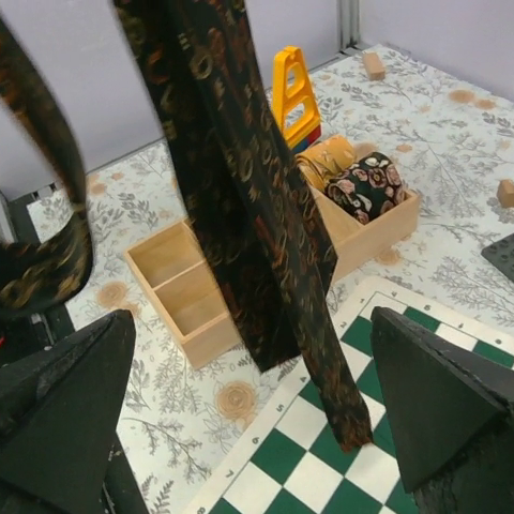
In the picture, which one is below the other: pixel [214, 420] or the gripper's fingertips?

Pixel [214, 420]

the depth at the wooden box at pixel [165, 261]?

22.2 inches

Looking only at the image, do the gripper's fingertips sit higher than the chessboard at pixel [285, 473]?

Yes

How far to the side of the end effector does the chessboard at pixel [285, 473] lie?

Right: 1.1 inches

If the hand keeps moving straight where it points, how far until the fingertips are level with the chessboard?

1.3 inches

